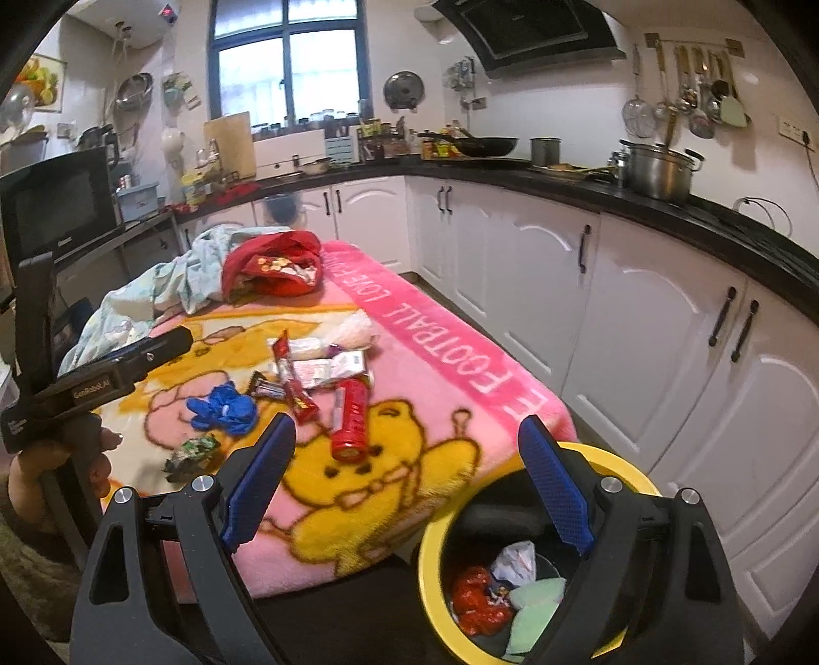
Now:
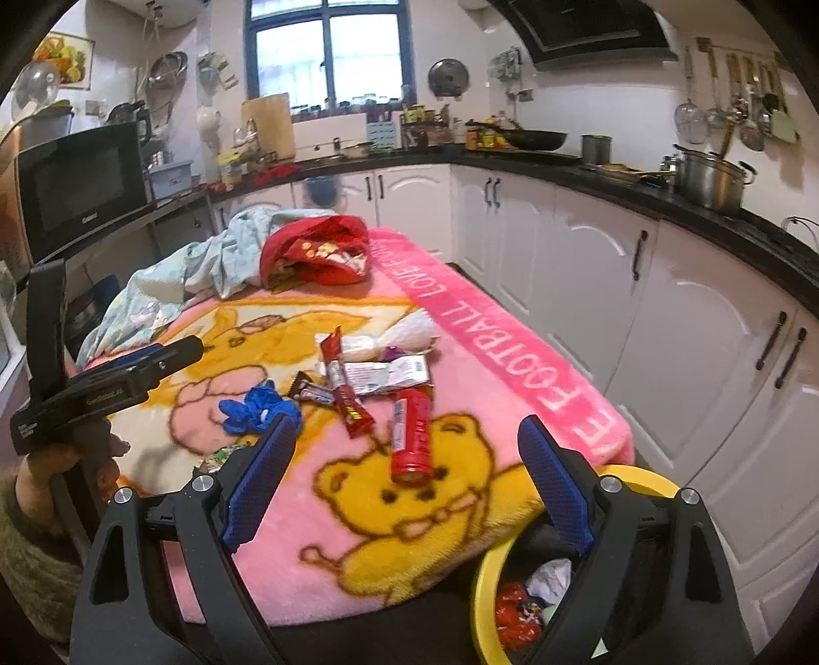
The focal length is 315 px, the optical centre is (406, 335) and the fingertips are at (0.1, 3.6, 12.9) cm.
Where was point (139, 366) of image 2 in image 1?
[126, 357]
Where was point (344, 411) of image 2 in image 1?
[292, 402]
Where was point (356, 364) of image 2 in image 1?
[303, 362]
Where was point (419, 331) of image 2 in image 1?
[359, 330]
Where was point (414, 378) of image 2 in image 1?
[352, 370]
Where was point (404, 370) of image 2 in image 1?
[343, 364]
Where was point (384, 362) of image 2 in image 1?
[327, 359]
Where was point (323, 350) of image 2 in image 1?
[274, 351]
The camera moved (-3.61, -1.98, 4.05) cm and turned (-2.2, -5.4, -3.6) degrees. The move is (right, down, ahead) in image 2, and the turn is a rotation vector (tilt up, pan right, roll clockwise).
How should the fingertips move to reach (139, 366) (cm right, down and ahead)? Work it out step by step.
Same point in image 1: (126, 357)
Lens distortion: too large to triangulate
Depth ≈ 12.8 cm
Right of the camera ≈ -15.0 cm
Down from the camera ≈ 1.7 cm
Offset = (right, down, depth) - fingertips = (-15.0, 1.7, 12.8) - (0.1, 3.6, 12.9) = (-15.1, -1.9, -0.1) cm
Would closing now pinch that exact spot? no
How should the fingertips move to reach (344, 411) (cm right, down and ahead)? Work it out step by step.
Same point in image 1: (292, 402)
Lens distortion: small
With the camera's turn undone = (292, 402) rotated by (2.2, 5.4, 3.6) degrees = (322, 382)
Shift in y = 382 - 411 = -29 px
Pixels from centre = 382 - 335 = 47 px
Depth = (focal length * move down - pixels from centre * move ahead) / shift = (315 * (-1.98) - 47 * 4.05) / (-29) = (-623.7 - 190.35) / (-29) = -814.05 / (-29) = 28.1 cm
Right of the camera ≈ -5.8 cm
Down from the camera ≈ 7.0 cm
Offset = (right, down, depth) - fingertips = (-5.8, 7.0, 28.1) - (0.1, 3.6, 12.9) = (-5.9, 3.4, 15.2) cm
Would closing now pinch that exact spot? no
